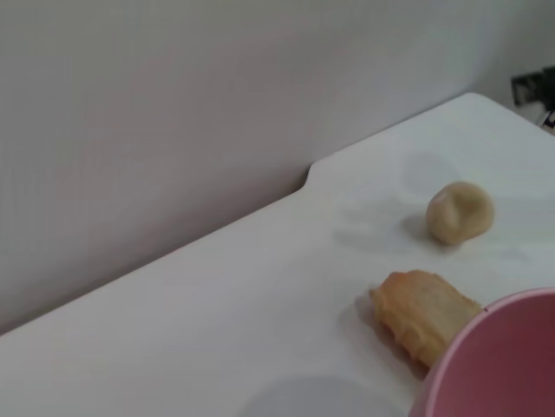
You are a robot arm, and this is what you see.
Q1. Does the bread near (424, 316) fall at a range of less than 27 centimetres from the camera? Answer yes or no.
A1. No.

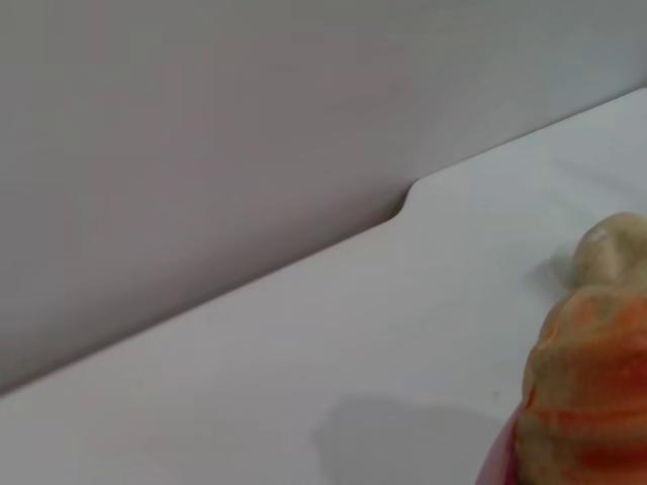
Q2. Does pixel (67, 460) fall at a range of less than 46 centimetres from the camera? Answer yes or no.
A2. Yes.

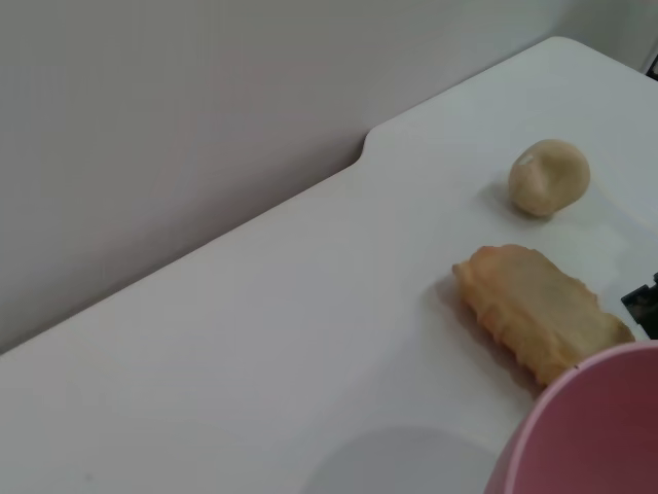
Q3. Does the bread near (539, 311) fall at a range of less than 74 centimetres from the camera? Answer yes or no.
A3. Yes.

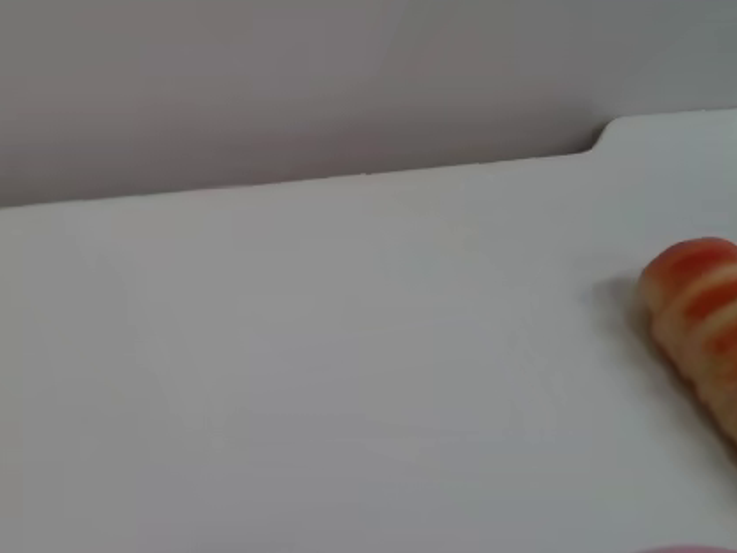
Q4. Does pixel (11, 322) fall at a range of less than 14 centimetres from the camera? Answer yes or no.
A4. No.

